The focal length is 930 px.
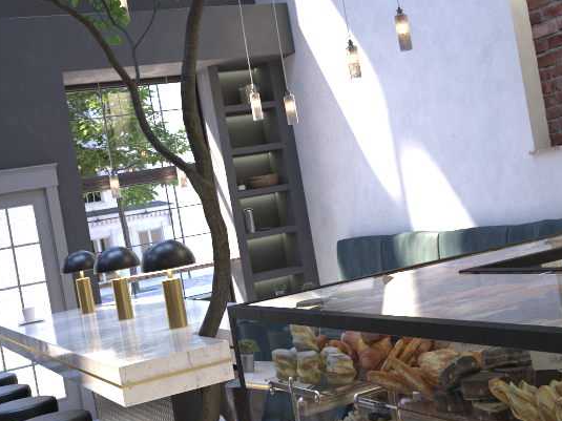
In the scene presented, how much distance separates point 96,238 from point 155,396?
5.68 m

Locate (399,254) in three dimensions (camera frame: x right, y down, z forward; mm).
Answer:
(973, 362, 7593)

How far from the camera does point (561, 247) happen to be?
2417 millimetres

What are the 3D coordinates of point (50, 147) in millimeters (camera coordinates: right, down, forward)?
(-1962, -543, 8213)

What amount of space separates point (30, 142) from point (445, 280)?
6531mm

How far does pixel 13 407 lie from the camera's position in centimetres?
501

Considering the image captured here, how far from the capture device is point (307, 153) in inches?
366

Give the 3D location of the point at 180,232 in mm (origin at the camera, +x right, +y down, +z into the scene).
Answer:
(-993, 218, 9406)

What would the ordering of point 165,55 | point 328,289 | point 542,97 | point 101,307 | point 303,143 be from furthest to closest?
point 303,143 > point 165,55 > point 101,307 > point 542,97 > point 328,289

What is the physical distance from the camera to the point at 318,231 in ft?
30.7

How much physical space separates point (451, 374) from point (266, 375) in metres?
0.84

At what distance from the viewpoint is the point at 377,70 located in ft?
25.6

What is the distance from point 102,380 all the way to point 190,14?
1.53 m

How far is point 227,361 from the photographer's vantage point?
368cm

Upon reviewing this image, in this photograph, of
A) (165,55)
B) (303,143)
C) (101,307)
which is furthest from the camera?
(303,143)

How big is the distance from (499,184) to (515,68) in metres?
0.85

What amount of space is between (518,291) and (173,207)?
7.78 metres

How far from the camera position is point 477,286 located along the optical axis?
196 centimetres

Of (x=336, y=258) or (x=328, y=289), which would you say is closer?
(x=328, y=289)

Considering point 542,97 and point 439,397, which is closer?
point 439,397

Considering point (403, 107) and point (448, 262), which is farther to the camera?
point (403, 107)

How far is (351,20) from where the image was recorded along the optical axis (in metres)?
8.07

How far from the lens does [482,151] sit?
6.64 meters
